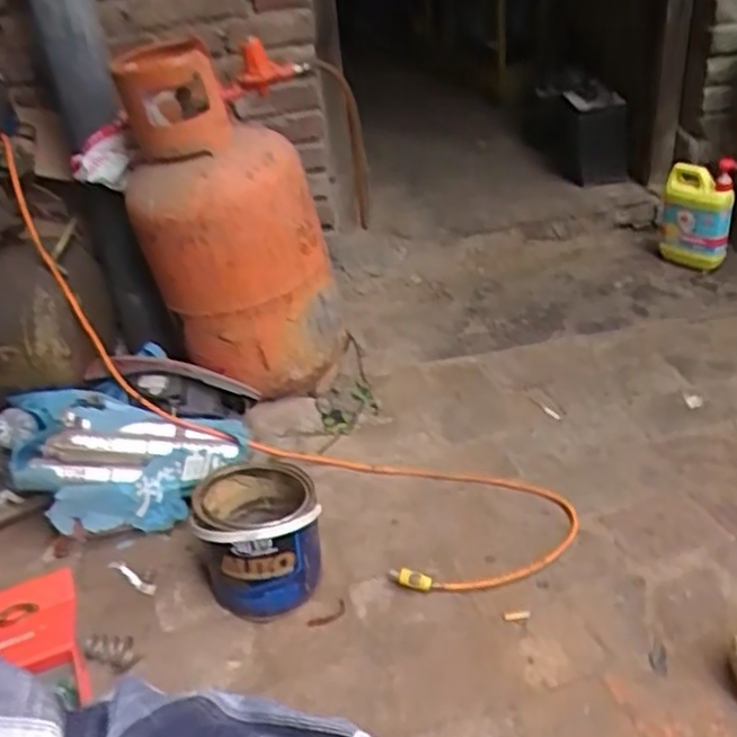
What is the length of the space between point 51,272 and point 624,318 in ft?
3.645

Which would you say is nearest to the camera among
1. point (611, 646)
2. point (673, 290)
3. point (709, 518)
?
point (611, 646)

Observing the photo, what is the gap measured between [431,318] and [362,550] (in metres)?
0.677

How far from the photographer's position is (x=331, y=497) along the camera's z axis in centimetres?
120.5

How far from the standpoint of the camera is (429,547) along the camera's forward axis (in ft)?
3.662

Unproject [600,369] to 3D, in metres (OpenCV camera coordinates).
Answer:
(0.427, 0.001, 1.393)

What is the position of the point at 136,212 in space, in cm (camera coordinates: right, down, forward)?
(-36.9, -24.8, 120.3)

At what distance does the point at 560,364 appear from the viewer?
1459 mm

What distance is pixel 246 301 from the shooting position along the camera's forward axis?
4.195 ft

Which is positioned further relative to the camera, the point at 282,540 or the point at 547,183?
the point at 547,183

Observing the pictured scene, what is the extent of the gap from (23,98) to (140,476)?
82.2cm

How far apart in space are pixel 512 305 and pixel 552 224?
256 mm

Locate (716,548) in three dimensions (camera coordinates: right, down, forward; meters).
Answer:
(0.476, 0.246, 1.035)

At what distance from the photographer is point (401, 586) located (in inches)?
40.69

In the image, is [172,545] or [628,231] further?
[628,231]

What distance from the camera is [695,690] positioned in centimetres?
86.9

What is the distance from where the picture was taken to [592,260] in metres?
1.766

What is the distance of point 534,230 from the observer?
182.1 centimetres

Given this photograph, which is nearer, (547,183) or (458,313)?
(458,313)

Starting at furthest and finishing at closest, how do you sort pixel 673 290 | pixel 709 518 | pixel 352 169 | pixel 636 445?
1. pixel 352 169
2. pixel 673 290
3. pixel 636 445
4. pixel 709 518

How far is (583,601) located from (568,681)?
11.8cm

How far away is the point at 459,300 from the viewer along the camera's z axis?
1.744 metres

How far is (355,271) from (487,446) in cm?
66.2
